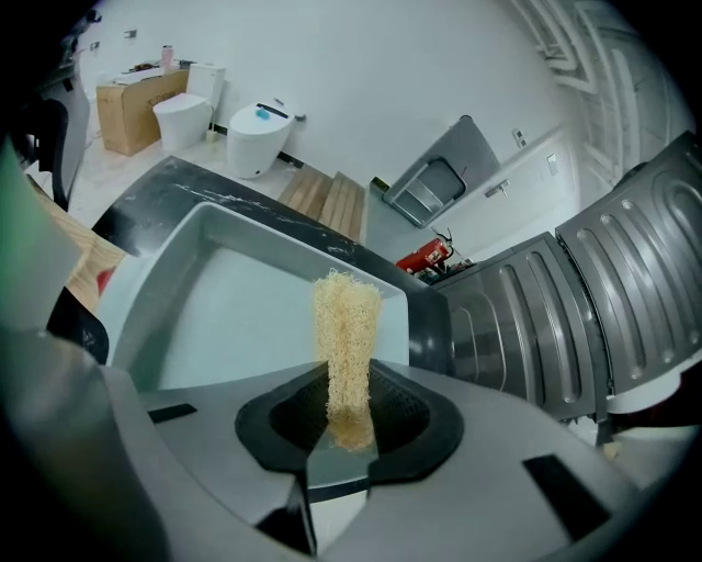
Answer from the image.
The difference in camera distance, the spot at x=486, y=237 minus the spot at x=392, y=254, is 0.69 meters.
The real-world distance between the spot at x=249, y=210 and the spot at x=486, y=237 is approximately 2.90 meters.
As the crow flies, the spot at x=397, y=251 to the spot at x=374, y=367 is 1.42 meters.
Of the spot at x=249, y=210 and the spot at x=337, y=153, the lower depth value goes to the spot at x=249, y=210.
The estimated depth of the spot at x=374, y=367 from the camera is 0.09 meters.
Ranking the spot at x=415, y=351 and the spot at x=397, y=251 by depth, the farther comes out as the spot at x=397, y=251.
